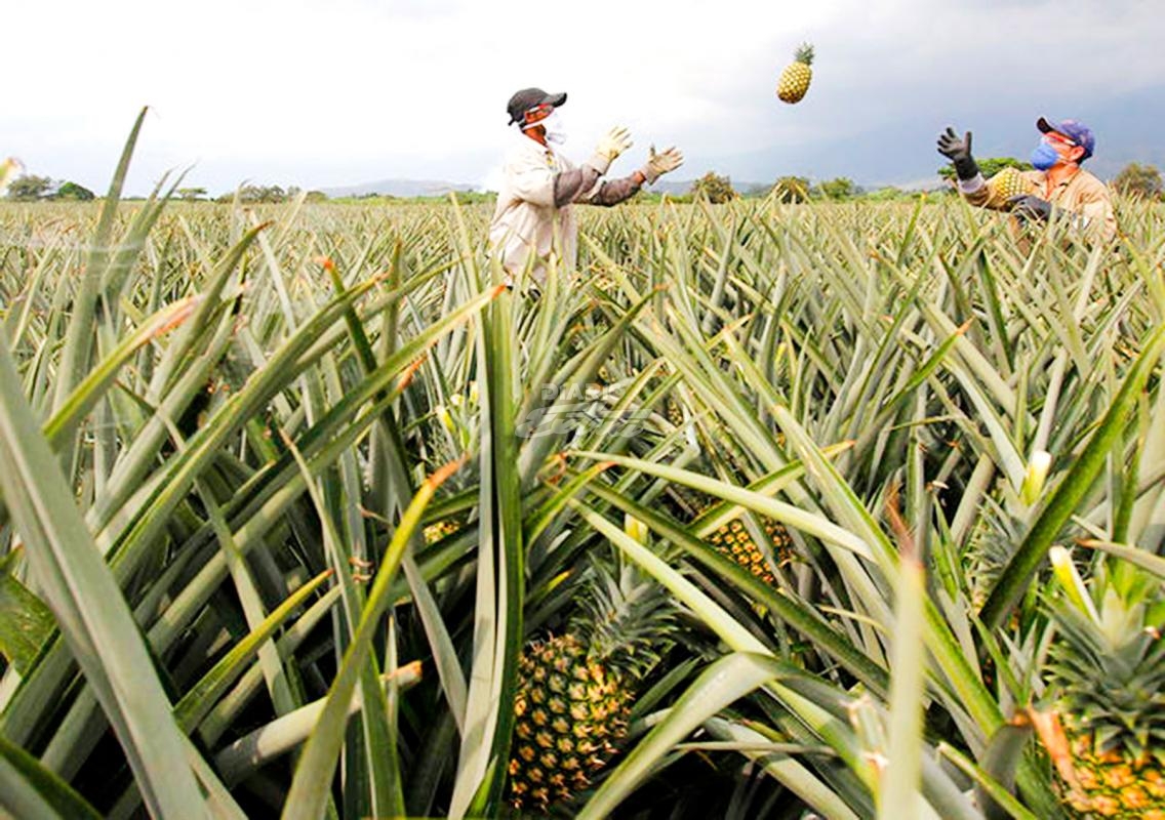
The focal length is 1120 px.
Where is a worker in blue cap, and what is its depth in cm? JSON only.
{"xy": [1043, 181], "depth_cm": 517.7}
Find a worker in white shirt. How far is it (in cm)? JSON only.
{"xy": [555, 185], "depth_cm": 460.0}
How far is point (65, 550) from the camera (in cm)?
155.9
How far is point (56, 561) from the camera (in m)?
1.571
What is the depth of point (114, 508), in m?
1.787
